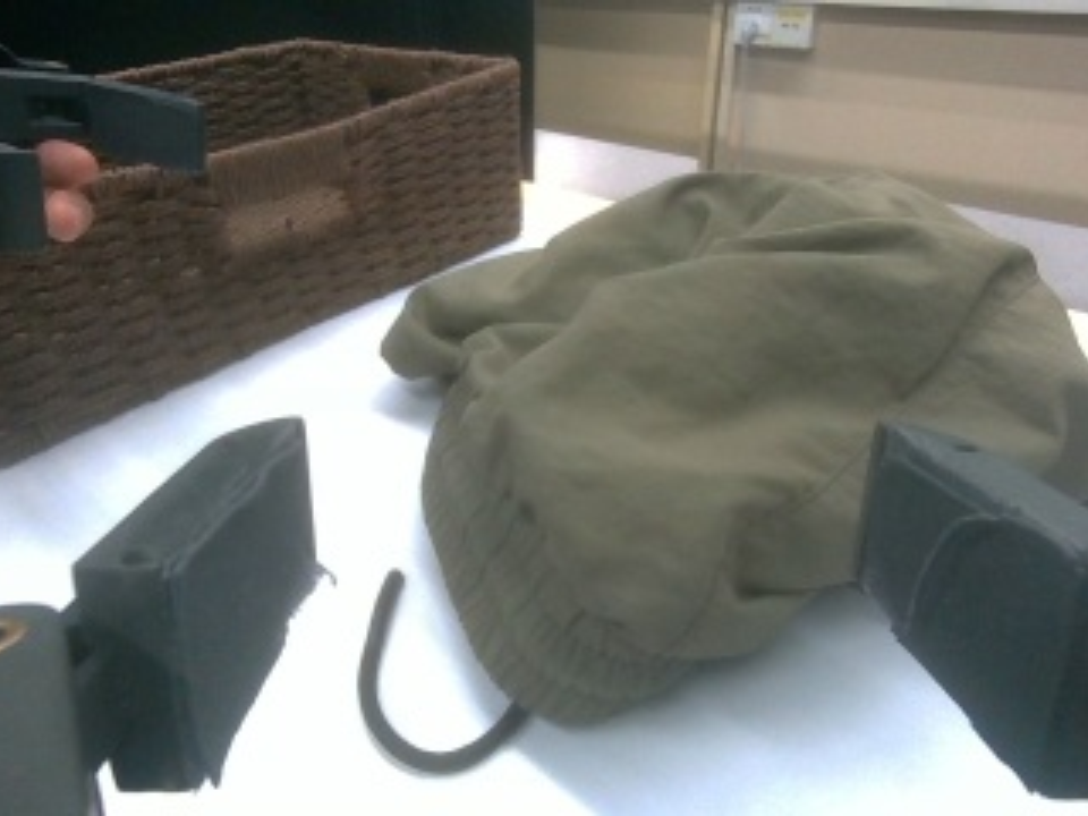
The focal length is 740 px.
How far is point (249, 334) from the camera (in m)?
0.43
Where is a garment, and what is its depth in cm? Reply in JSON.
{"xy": [746, 392], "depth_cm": 19.8}
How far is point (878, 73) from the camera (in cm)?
133.0
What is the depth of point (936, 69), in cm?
128.4
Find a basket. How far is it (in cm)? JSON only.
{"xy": [219, 219], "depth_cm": 38.8}
